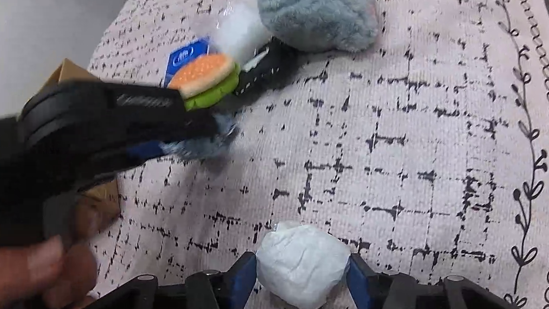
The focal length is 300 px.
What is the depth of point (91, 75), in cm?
29.8
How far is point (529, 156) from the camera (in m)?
0.148
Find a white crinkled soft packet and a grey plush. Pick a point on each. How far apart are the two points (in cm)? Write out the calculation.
White crinkled soft packet: at (303, 262), depth ≈ 12.8 cm
Grey plush: at (316, 3), depth ≈ 16.0 cm
Gap across the image ≈ 14.6 cm
Depth gap = 16.0 - 12.8 = 3.2 cm
Straight-line distance = sqrt(gap across the image^2 + depth gap^2) = sqrt(14.6^2 + 3.2^2) = 14.9 cm
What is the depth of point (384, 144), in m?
0.179
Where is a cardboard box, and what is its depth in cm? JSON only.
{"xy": [102, 196], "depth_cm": 24.2}
